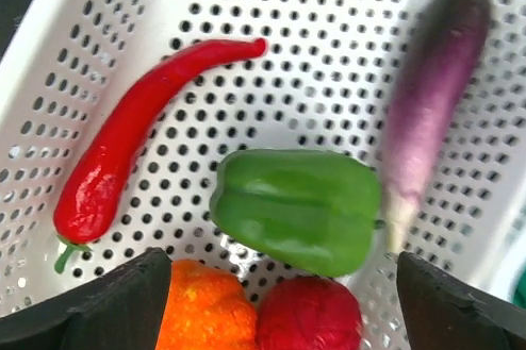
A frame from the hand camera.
Input: Assuming the lens faces south, is the purple eggplant west or east of the green pepper @ (294, 210)?
Output: West.
Input: For someone opposite the camera, to bring the orange round fruit @ (203, 334) closer to the red round fruit @ (310, 331), should I say move it to your right or left?
Output: Left.
Input: In the camera image, which one lacks the other on its right side: the red chili @ (127, 139) or the purple eggplant?
Output: The purple eggplant.
Input: Which way, right or left, should the view swing so the shot moves off the red round fruit @ (310, 331) and onto the red chili @ (127, 139)?
Output: Left.
